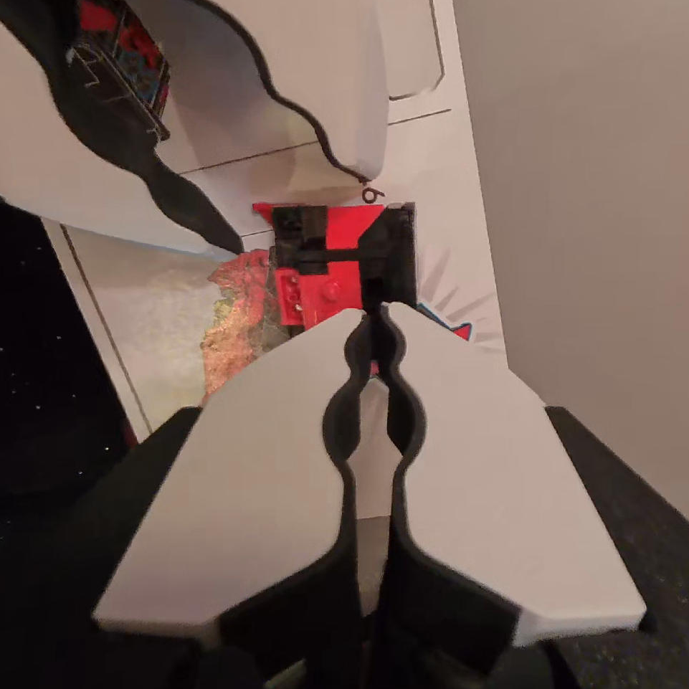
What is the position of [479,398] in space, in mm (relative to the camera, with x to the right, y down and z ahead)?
(23, 9, 96)

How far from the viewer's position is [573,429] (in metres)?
0.089

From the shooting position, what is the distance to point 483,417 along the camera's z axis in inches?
3.62

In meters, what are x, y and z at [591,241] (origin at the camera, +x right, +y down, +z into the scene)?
(0.068, -0.028, 0.153)

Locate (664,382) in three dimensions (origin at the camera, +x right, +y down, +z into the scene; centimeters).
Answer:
(9.6, 1.1, 16.5)

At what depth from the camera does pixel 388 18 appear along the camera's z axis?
0.140 m

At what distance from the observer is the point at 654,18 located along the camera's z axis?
0.430 feet

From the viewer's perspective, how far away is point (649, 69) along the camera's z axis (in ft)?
0.443

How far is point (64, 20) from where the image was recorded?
113 millimetres

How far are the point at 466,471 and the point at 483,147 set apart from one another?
9.8 cm

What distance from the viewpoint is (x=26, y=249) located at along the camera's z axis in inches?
7.19

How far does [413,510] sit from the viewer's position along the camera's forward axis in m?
0.076

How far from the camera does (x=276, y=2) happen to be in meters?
0.098
